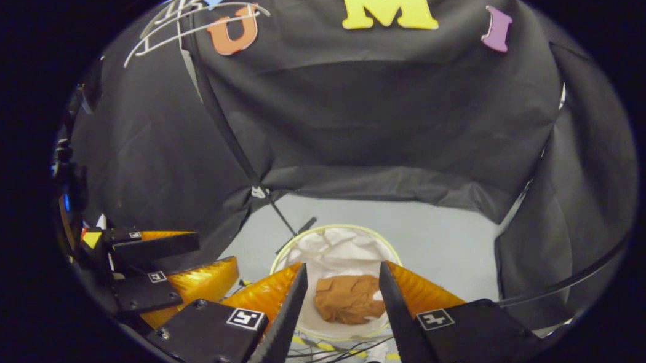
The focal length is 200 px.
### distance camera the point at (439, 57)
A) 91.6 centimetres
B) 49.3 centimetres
B)

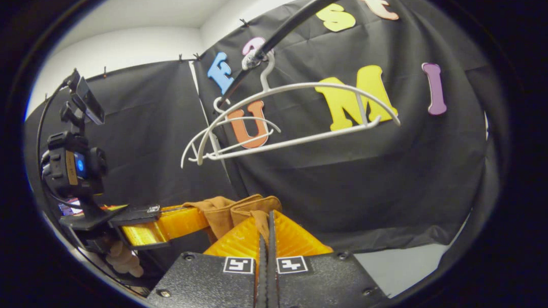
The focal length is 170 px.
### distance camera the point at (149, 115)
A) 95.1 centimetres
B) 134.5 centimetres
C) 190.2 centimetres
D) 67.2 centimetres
A)

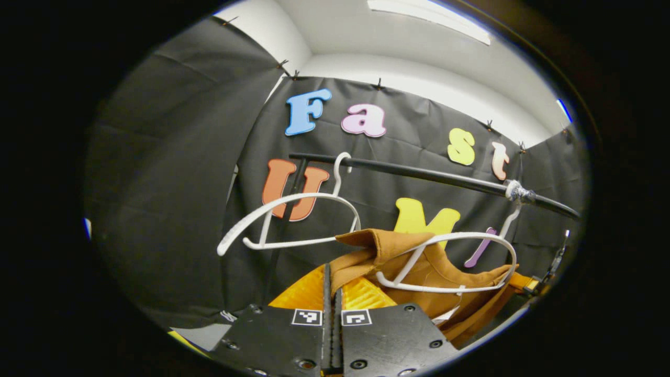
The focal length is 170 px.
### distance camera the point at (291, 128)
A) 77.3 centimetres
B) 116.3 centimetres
A)

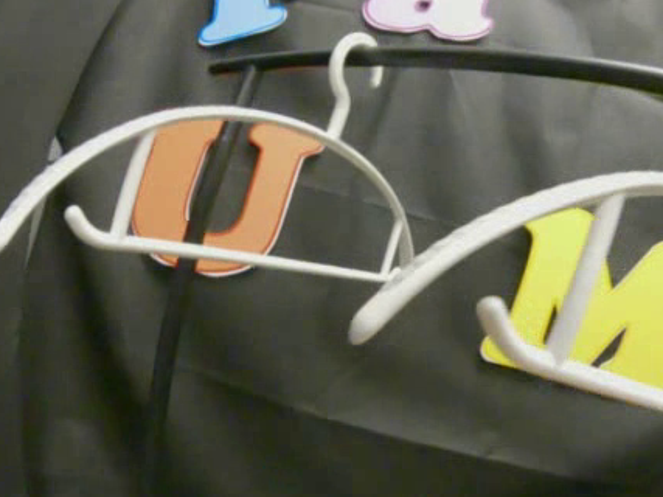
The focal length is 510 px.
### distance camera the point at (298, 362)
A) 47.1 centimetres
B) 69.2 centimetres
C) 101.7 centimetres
B)

